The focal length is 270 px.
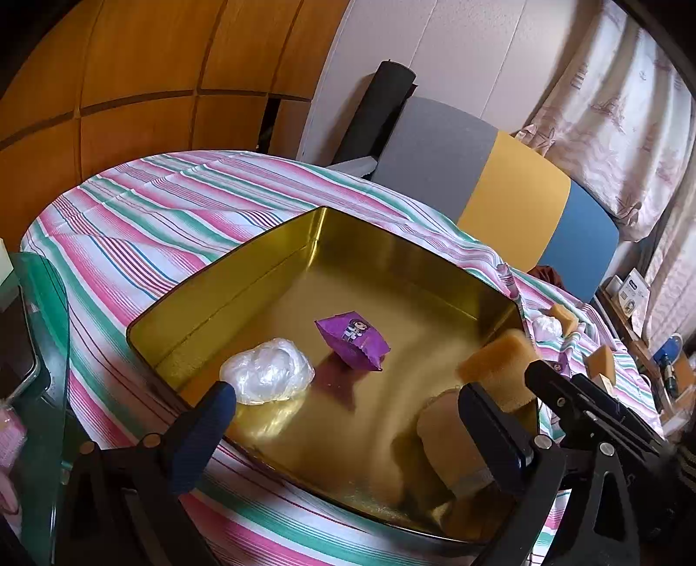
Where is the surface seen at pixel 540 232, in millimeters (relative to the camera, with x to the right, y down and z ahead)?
(758, -280, 809)

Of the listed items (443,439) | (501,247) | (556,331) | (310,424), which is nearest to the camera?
(443,439)

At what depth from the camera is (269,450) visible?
0.145 meters

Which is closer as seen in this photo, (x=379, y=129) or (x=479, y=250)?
(x=479, y=250)

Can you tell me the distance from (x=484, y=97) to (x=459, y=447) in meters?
1.332

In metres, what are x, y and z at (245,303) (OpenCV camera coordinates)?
(-0.091, -0.001, 0.229)

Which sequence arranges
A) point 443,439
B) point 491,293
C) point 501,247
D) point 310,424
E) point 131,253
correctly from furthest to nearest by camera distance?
point 501,247
point 491,293
point 131,253
point 310,424
point 443,439

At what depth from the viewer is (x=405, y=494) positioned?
14.4 cm

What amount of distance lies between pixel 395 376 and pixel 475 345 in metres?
0.124

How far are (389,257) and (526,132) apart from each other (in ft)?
3.739

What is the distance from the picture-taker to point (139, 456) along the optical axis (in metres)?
0.052

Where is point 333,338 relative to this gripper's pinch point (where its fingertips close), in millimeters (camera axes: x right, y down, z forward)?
(-8, -11, 53)

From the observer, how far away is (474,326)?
0.305 m

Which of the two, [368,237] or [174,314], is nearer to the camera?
[174,314]

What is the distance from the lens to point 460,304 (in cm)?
31.4

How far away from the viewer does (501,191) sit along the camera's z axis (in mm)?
811

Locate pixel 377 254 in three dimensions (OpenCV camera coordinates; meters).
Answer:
(0.039, -0.062, 0.325)

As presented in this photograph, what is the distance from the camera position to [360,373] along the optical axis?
0.693ft

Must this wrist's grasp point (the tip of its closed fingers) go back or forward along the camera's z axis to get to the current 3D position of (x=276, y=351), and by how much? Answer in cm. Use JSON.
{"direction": "forward", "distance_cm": 2.1}

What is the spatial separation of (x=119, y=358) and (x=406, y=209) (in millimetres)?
506

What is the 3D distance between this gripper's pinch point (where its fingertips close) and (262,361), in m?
0.047

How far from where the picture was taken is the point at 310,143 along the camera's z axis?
123.5 cm

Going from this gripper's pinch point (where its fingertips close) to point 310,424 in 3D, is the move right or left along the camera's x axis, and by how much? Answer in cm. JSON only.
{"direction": "left", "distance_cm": 2.4}

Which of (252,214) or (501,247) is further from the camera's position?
(501,247)

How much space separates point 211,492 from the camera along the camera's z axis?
0.372 feet

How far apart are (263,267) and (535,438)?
0.826 feet

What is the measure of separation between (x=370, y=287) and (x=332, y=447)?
0.187 m
